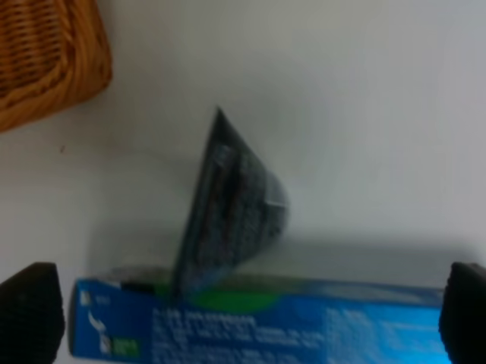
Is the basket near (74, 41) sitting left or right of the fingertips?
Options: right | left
left
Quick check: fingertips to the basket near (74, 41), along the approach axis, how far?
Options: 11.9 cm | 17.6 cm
17.6 cm
